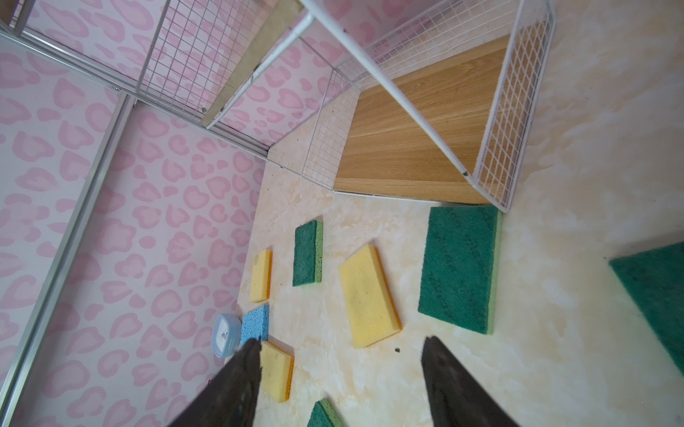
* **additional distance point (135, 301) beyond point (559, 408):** 0.459 m
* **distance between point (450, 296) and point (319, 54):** 0.483 m
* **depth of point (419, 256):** 0.304 m
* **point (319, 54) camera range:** 0.490 m
